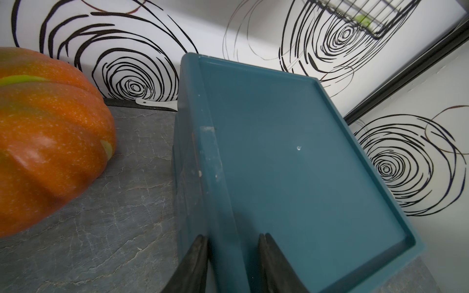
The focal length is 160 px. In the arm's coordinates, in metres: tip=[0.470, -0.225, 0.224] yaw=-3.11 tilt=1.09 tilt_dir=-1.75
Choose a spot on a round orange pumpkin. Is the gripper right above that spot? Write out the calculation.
Round orange pumpkin: at (57, 129)
Going straight down, the gripper lands at: (232, 241)
Offset right in the picture ~ -0.161 m
Offset up in the picture ~ 0.100 m
Picture right, in the arm's axes = (cos(yaw), sin(yaw)) = (cos(-3.11), sin(-3.11)) = (-1.000, -0.032)
Picture up, in the arm's axes = (-sin(yaw), cos(yaw)) = (0.032, -1.000)
Move = offset right * picture right + offset up * picture up = -0.161 * (-1.000, -0.032) + 0.100 * (0.032, -1.000) = (0.164, -0.095) m
Goal = tip + move = (0.470, -0.225) + (0.164, -0.095) = (0.634, -0.320) m
Length of the move = sqrt(0.164**2 + (-0.095)**2) = 0.190 m
Lined up (within 0.02 m)? 0.190 >= 0.02, so no
